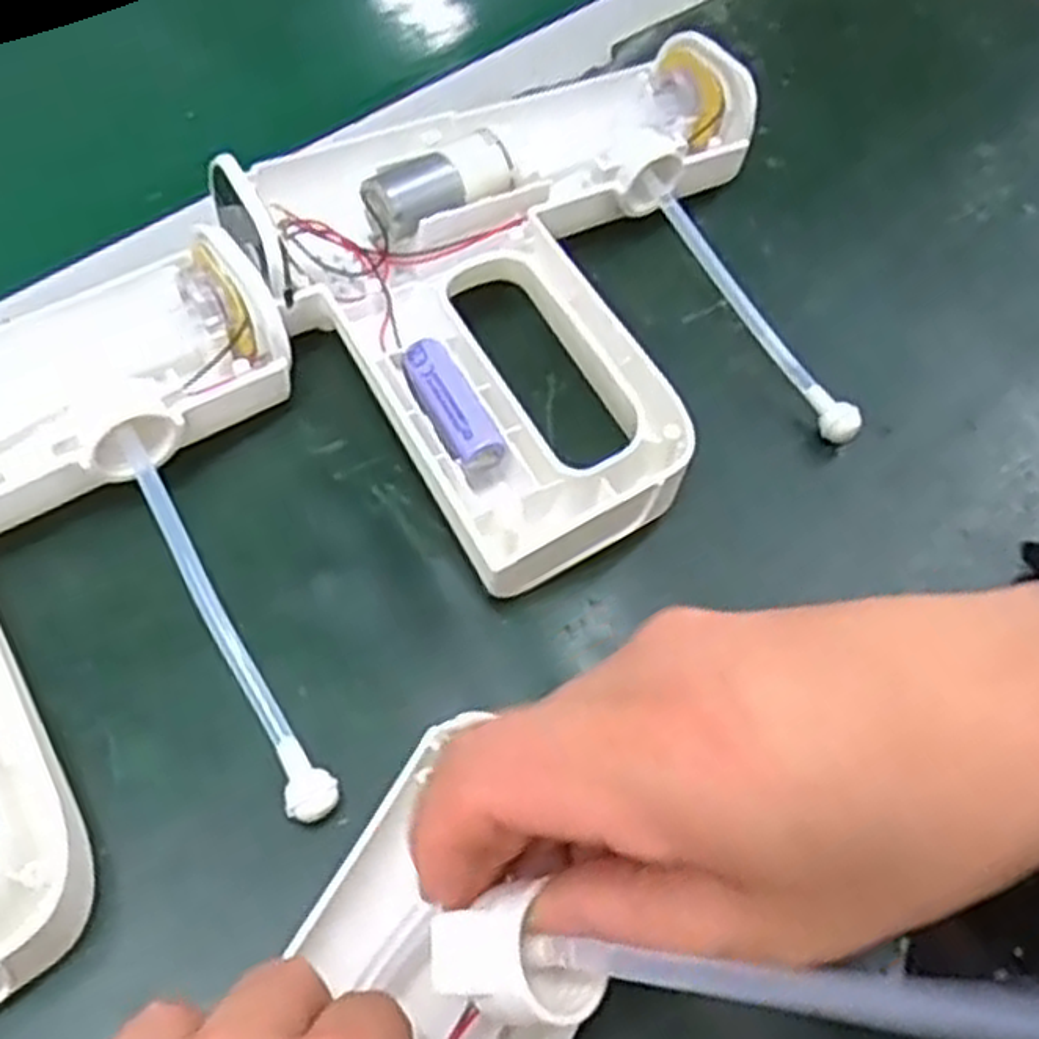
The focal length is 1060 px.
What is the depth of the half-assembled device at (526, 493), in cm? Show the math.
Endpoints: (234, 240), (754, 78)
Physical size ≈ 19.4 cm
Apparent size = √((754 − 234)² + (240 − 78)²) = 545 px
Distance = focal length × physical size / apparent size = 1060 × 19.4 / 545 = 37.7 cm
